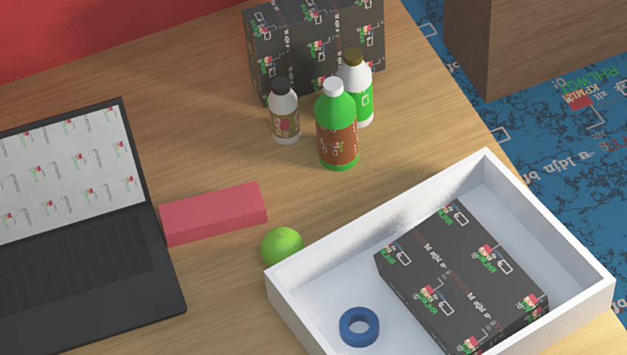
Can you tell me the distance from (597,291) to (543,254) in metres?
0.148

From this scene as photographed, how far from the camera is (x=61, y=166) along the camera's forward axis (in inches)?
79.11

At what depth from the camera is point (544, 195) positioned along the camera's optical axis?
3118mm

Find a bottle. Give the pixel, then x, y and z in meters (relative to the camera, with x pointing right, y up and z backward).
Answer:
(284,112), at (-0.046, 0.103, -2.099)

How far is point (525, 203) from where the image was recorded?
198.5 centimetres

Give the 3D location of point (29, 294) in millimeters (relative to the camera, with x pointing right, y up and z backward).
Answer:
(-426, -176, -1996)

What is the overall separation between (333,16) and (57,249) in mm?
565

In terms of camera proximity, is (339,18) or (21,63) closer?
(339,18)

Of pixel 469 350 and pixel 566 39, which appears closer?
pixel 469 350

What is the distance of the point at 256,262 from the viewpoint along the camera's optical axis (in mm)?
2021

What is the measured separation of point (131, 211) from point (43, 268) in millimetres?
163

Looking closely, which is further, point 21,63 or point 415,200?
point 21,63

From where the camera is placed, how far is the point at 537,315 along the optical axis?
1.869m

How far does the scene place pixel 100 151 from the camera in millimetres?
2016

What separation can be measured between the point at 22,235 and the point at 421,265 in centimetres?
62.0

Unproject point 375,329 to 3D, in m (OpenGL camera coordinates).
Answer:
(0.089, -0.218, -1.908)

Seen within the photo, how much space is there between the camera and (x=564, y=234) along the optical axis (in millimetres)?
1924

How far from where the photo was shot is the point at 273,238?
1.972 metres
